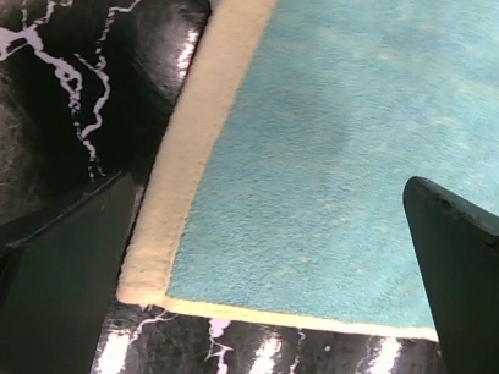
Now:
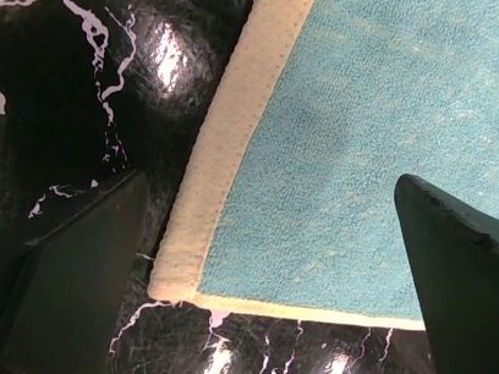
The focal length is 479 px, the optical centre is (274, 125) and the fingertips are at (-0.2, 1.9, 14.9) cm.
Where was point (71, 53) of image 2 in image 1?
[48, 98]
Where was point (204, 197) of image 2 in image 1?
[169, 204]
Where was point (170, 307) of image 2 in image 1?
[167, 320]
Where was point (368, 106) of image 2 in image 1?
[335, 115]
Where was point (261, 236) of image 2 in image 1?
[229, 242]
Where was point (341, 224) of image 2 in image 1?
[313, 231]
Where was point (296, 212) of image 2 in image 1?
[264, 219]
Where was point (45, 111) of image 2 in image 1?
[31, 153]
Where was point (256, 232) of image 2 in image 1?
[224, 238]
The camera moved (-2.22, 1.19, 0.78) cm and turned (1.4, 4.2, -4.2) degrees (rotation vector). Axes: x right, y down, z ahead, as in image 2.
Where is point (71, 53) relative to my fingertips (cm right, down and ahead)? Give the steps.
Same point in image 1: (48, 98)
Lens distortion: small
Corrected for the turn = (48, 98) rotated by (-1.4, -4.2, 4.2) degrees = (6, 91)
Disparity in x = 6 - 71 = -65 px
Pixels from centre = 6 - 274 = -268 px
Depth = (focal length * move right - pixels from centre * move ahead) / disparity = (479 * (-2.22) - (-268) * 0.78) / (-65) = (-1063.38 - (-209.04)) / (-65) = -854.34 / (-65) = 13.1 cm
Right of the camera = (x - centre x) * depth / focal length = (71 - 274) * 13.1 / 479 = -5.6 cm
Down from the camera = (y - centre y) * depth / focal length = (53 - 125) * 13.1 / 479 = -2.0 cm
Offset = (right, down, depth) - fingertips = (-5.6, -2.0, 13.1) - (-0.2, 1.9, 14.9) = (-5.4, -3.9, -1.8) cm
Between the fingers? no
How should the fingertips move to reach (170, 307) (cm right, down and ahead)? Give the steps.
Same point in image 1: (167, 320)
Lens distortion: small
Corrected for the turn = (167, 320) rotated by (-1.4, -4.2, 4.2) degrees = (113, 328)
Disparity in x = 113 - 170 = -57 px
Pixels from centre = 113 - 274 = -161 px
Depth = (focal length * move right - pixels from centre * move ahead) / disparity = (479 * (-2.22) - (-161) * 0.78) / (-57) = (-1063.38 - (-125.58)) / (-57) = -937.8 / (-57) = 16.5 cm
Right of the camera = (x - centre x) * depth / focal length = (170 - 274) * 16.5 / 479 = -3.6 cm
Down from the camera = (y - centre y) * depth / focal length = (307 - 125) * 16.5 / 479 = 6.3 cm
Offset = (right, down, depth) - fingertips = (-3.6, 6.3, 16.5) - (-0.2, 1.9, 14.9) = (-3.4, 4.4, 1.6) cm
Between the fingers? no
